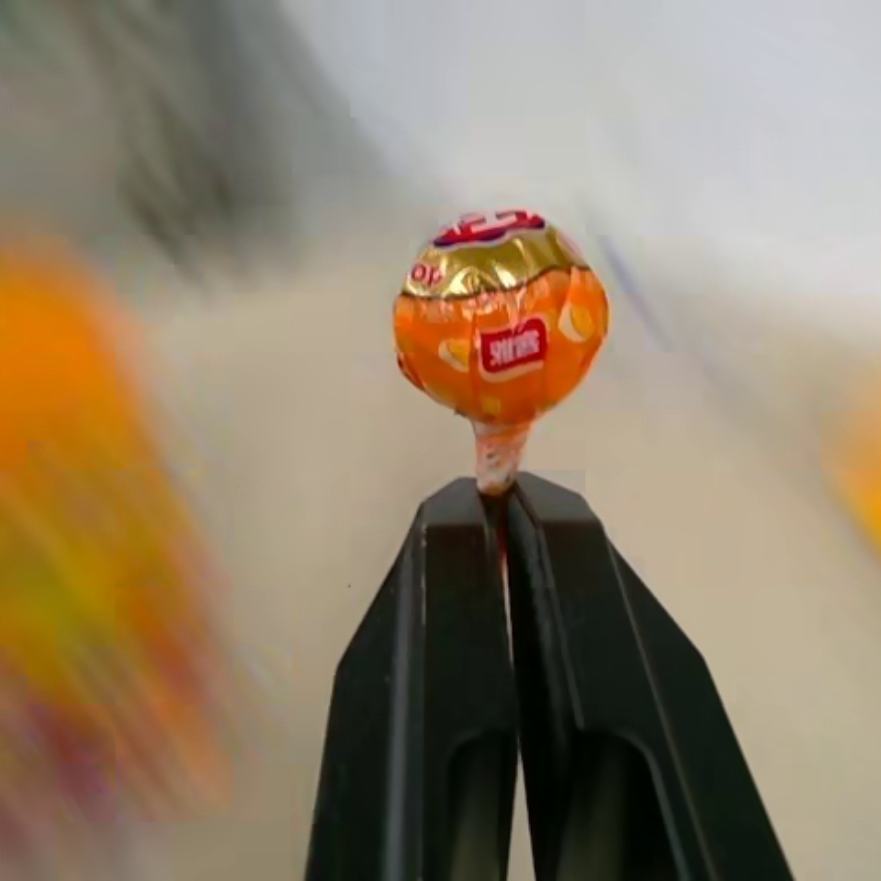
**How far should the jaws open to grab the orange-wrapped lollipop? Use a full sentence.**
The physical width of the orange-wrapped lollipop comes out to 0.9 in.

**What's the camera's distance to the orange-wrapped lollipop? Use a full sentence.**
The depth of the orange-wrapped lollipop is 3.3 in.

